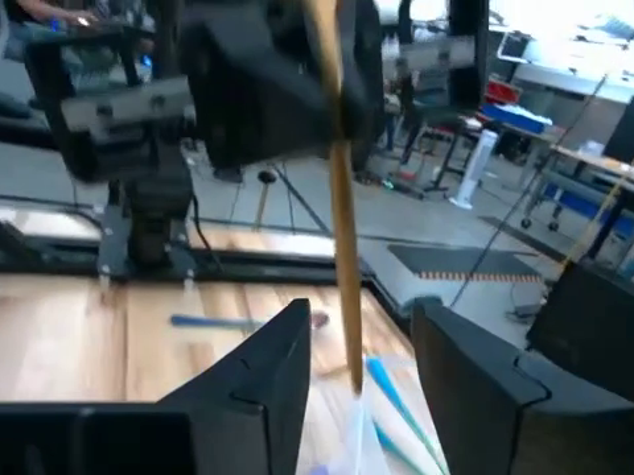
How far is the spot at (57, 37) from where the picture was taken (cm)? 16.2
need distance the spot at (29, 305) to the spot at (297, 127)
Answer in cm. 50.2
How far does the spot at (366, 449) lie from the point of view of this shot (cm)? 43.6
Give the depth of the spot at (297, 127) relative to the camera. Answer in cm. 11.8
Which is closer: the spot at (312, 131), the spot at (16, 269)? spot at (312, 131)
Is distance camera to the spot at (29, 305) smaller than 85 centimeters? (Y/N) Y
